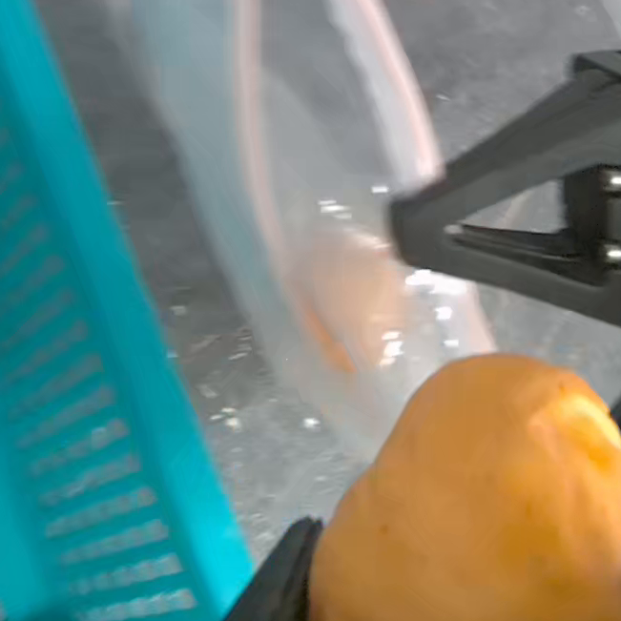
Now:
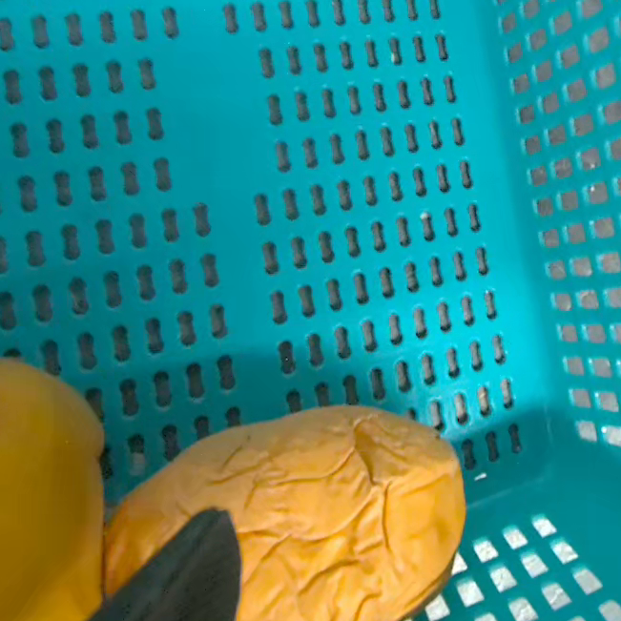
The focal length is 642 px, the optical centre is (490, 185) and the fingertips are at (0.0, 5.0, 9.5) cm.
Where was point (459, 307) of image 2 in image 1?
out of view
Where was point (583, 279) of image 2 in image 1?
[49, 476]
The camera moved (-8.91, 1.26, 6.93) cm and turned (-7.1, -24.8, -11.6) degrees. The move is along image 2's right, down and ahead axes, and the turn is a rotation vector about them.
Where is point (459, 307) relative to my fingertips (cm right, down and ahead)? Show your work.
Match in image 1: out of view, so can't triangulate
Estimated depth ~ 23.0 cm
Right of the camera ~ -1.1 cm
Down from the camera ~ 4.1 cm
From the fingertips = (right, down, depth) - fingertips = (-1.1, 4.1, 23.0) - (0.0, 5.0, 9.5) = (-1.1, -0.9, 13.5) cm
Would the fingertips close on that exact spot? no
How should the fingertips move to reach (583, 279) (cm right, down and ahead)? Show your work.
Match in image 1: (49, 476)
Lens distortion: small
With the camera's turn undone = (49, 476) rotated by (7.1, 24.8, 11.6) degrees = (357, 294)
Parallax in x = 357 - 583 = -226 px
Pixels from centre = 357 - 490 = -133 px
Depth = (focal length * move right - pixels from centre * move ahead) / parallax = (642 * (-8.91) - (-133) * 6.93) / (-226) = (-5720.22 - (-921.69)) / (-226) = -4798.53 / (-226) = 21.2 cm
Right of the camera ~ 3.0 cm
Down from the camera ~ 2.9 cm
From the fingertips = (right, down, depth) - fingertips = (3.0, 2.9, 21.2) - (0.0, 5.0, 9.5) = (3.0, -2.1, 11.7) cm
Would the fingertips close on that exact spot? no
